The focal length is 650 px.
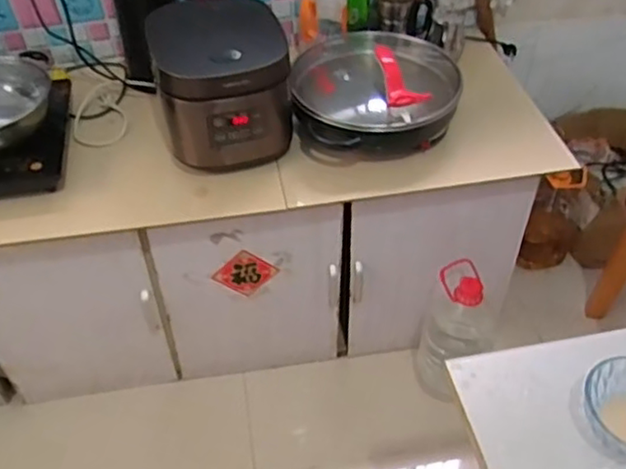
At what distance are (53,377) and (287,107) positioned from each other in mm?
972

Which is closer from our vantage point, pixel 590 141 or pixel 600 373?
pixel 600 373

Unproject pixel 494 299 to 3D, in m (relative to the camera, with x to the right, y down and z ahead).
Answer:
(0.472, 0.168, 1.686)

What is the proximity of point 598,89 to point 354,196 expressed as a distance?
108.6 cm

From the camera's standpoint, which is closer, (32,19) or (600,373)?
(600,373)

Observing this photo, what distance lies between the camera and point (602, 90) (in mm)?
2038

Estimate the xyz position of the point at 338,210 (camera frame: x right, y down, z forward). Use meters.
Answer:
(0.057, -0.053, 1.415)

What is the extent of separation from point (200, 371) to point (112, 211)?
604 millimetres

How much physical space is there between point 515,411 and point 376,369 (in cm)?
99.8

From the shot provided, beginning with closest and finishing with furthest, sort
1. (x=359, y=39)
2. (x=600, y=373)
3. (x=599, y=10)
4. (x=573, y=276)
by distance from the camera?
(x=600, y=373) → (x=359, y=39) → (x=599, y=10) → (x=573, y=276)

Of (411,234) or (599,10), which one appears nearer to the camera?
(411,234)

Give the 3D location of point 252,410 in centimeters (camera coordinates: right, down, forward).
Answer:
(-15.9, 46.5, 170.7)

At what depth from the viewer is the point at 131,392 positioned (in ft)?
5.71

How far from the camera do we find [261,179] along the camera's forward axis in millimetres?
1364

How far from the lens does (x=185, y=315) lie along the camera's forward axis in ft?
5.23

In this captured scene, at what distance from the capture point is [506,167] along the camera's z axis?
4.607 ft

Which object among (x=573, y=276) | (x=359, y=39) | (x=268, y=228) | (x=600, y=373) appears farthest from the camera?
(x=573, y=276)

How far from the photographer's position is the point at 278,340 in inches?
67.37

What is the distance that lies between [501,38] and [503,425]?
1369 mm

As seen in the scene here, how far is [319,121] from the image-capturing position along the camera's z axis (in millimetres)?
1343

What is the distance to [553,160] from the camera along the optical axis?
4.553 feet

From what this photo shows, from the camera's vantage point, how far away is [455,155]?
1425mm

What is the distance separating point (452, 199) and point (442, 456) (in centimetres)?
62.5
